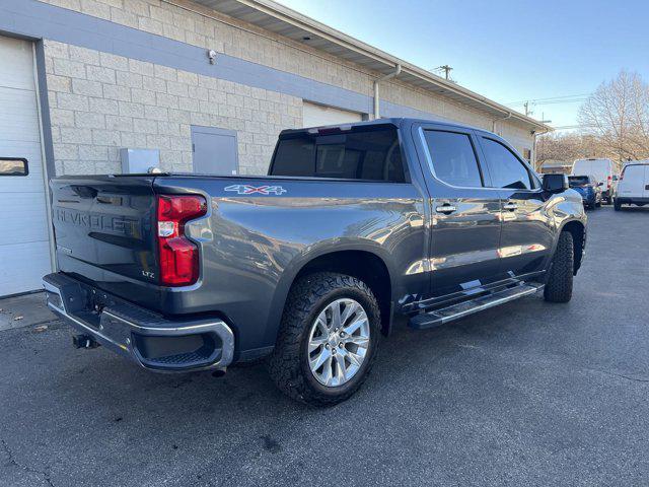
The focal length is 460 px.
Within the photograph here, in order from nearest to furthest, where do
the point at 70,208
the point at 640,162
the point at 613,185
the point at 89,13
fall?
the point at 70,208, the point at 89,13, the point at 640,162, the point at 613,185

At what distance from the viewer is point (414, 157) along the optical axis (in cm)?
366

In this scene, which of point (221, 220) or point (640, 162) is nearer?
point (221, 220)

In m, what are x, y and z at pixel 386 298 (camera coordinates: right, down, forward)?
(0.48, 0.42, 3.51)

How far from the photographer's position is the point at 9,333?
186 inches

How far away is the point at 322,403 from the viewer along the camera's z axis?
304 centimetres

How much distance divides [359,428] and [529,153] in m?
25.6

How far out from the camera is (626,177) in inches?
769

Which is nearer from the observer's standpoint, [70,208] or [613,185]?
[70,208]

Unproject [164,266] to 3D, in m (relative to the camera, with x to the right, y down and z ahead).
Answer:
(-0.82, 0.12, 2.35)

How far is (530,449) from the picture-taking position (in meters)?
2.62

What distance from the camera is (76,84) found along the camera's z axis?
20.1 feet

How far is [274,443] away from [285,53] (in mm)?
8179

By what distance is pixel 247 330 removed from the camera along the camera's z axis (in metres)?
2.61

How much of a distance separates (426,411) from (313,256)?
130 cm

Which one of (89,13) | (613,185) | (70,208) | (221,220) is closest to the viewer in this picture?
(221,220)

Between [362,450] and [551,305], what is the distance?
13.1 feet

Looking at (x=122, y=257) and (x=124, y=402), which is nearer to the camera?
(x=122, y=257)

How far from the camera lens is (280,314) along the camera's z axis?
2756mm

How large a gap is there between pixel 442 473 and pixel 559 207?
3880mm

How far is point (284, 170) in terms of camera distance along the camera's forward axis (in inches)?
185

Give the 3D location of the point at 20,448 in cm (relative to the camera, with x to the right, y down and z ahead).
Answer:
(-178, 120, 269)

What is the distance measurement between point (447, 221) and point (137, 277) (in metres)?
2.43
